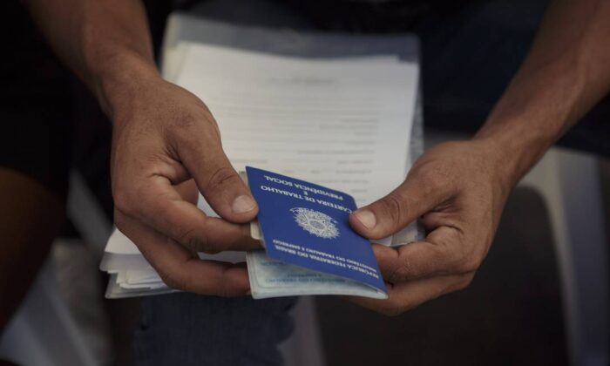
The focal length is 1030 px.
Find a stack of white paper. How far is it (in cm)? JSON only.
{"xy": [292, 128], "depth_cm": 88.7}
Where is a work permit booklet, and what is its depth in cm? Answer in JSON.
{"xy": [307, 241], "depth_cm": 69.6}
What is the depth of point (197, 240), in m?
0.73
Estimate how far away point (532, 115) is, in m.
0.89
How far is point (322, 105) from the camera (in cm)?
92.6
